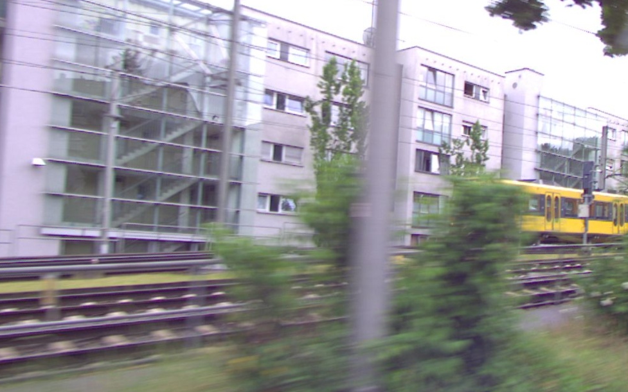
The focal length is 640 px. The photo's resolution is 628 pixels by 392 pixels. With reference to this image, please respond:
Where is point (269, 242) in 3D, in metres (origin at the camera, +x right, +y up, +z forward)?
(-0.31, -0.33, 4.74)

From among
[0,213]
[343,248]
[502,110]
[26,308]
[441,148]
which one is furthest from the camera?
[502,110]

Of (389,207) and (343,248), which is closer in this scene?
(389,207)

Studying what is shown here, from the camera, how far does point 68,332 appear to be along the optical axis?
8606 mm

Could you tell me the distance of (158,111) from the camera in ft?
112

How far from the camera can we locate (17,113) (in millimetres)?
27224

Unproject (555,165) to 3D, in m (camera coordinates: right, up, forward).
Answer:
(18.99, 2.32, 48.70)

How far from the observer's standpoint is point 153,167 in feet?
111

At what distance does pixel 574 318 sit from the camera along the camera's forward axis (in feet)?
23.8

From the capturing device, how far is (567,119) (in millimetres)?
49448

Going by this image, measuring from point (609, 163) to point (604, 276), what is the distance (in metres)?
2.31

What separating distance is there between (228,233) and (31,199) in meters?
25.1

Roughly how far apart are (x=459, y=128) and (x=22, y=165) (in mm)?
27399

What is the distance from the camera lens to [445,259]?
4.72m

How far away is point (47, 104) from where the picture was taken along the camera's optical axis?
27870 millimetres

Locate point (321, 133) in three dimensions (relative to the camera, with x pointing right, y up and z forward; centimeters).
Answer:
(47, 301, 3208)

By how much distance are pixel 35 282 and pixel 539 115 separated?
1635 inches

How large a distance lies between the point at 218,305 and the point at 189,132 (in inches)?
892

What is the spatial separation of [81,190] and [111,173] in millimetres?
3402

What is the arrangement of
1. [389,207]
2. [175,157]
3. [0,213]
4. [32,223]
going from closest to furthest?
[389,207] < [32,223] < [0,213] < [175,157]

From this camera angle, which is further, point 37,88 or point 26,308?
point 37,88

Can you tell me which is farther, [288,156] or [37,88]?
[288,156]

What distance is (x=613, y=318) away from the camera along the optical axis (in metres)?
6.69
